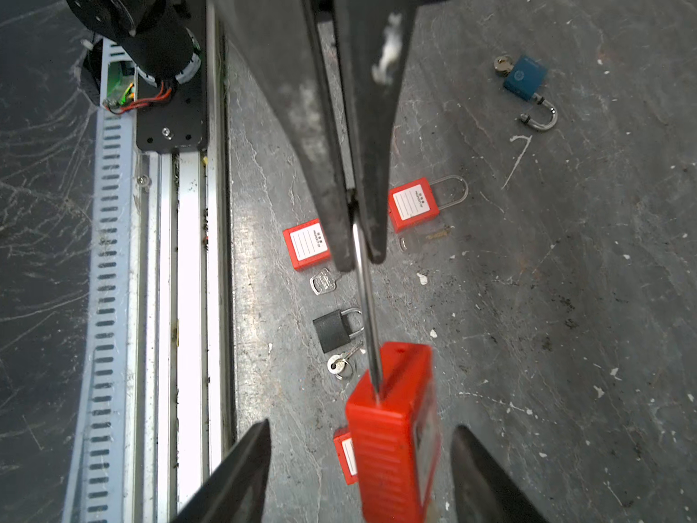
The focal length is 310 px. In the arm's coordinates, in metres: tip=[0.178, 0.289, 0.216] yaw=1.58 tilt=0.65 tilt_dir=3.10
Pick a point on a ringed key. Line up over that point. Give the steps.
Ringed key: at (339, 366)
Going straight down, the gripper lands at: (356, 438)
Error right in the picture ≈ -0.009 m
Error up in the picture ≈ -0.004 m
Picture right, in the arm's axes = (cos(yaw), sin(yaw)) = (cos(1.58), sin(1.58)) = (-0.009, 1.000)
Picture up, in the arm's axes = (-sin(yaw), cos(yaw)) = (-1.000, -0.009)
Move = error right · picture right + error up · picture up = -0.009 · (-0.009, 1.000) + (-0.004) · (-1.000, -0.009) = (0.004, -0.009) m
Goal = tip + move = (0.178, 0.289) + (0.004, -0.009) = (0.182, 0.280) m
Distance to move = √(0.004² + (-0.009)²) = 0.010 m
Lined up to begin with (within 0.02 m)? 0.010 < 0.02, so yes
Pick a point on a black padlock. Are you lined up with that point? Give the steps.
Black padlock: at (333, 328)
Going straight down, the gripper lands at: (356, 438)
Error right in the picture ≈ -0.016 m
Error up in the picture ≈ 0.029 m
Picture right, in the arm's axes = (cos(yaw), sin(yaw)) = (cos(1.58), sin(1.58)) = (-0.009, 1.000)
Picture up, in the arm's axes = (-sin(yaw), cos(yaw)) = (-1.000, -0.009)
Move = error right · picture right + error up · picture up = -0.016 · (-0.009, 1.000) + 0.029 · (-1.000, -0.009) = (-0.029, -0.016) m
Goal = tip + move = (0.178, 0.289) + (-0.029, -0.016) = (0.149, 0.273) m
Distance to move = √((-0.029)² + (-0.016)²) = 0.033 m
Lined up (within 0.02 m)? 0.033 ≥ 0.02, so no
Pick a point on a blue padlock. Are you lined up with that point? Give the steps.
Blue padlock: at (524, 76)
Going straight down, the gripper lands at: (356, 438)
Error right in the picture ≈ 0.194 m
Error up in the picture ≈ 0.282 m
Picture right, in the arm's axes = (cos(yaw), sin(yaw)) = (cos(1.58), sin(1.58)) = (-0.009, 1.000)
Picture up, in the arm's axes = (-sin(yaw), cos(yaw)) = (-1.000, -0.009)
Move = error right · picture right + error up · picture up = 0.194 · (-0.009, 1.000) + 0.282 · (-1.000, -0.009) = (-0.284, 0.191) m
Goal = tip + move = (0.178, 0.289) + (-0.284, 0.191) = (-0.106, 0.480) m
Distance to move = √((-0.284)² + 0.191²) = 0.342 m
Lined up (within 0.02 m)? 0.342 ≥ 0.02, so no
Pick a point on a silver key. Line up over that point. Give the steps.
Silver key: at (321, 283)
Going straight down, the gripper lands at: (356, 438)
Error right in the picture ≈ -0.027 m
Error up in the picture ≈ 0.071 m
Picture right, in the arm's axes = (cos(yaw), sin(yaw)) = (cos(1.58), sin(1.58)) = (-0.009, 1.000)
Picture up, in the arm's axes = (-sin(yaw), cos(yaw)) = (-1.000, -0.009)
Move = error right · picture right + error up · picture up = -0.027 · (-0.009, 1.000) + 0.071 · (-1.000, -0.009) = (-0.071, -0.028) m
Goal = tip + move = (0.178, 0.289) + (-0.071, -0.028) = (0.107, 0.261) m
Distance to move = √((-0.071)² + (-0.028)²) = 0.076 m
Lined up to begin with (within 0.02 m)? 0.076 ≥ 0.02, so no
